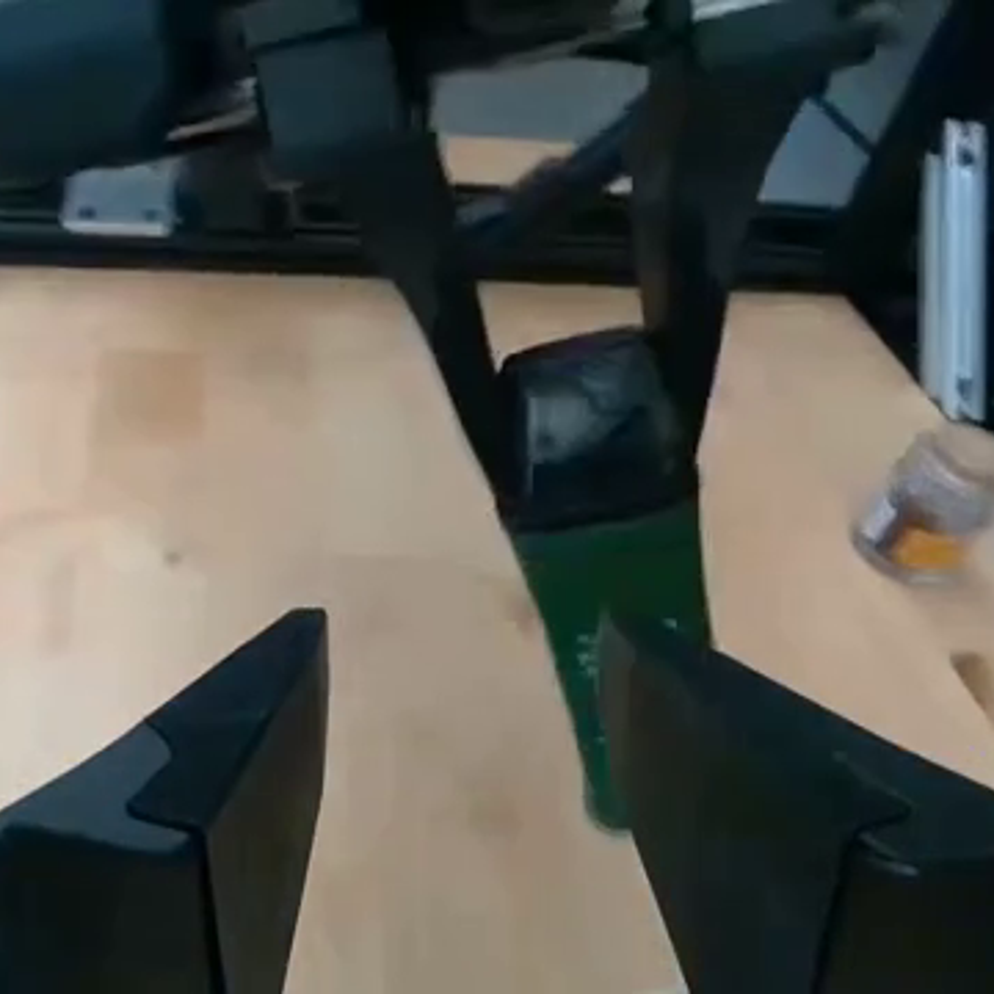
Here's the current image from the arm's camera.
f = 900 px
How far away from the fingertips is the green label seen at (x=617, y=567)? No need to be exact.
About 0.04 m.
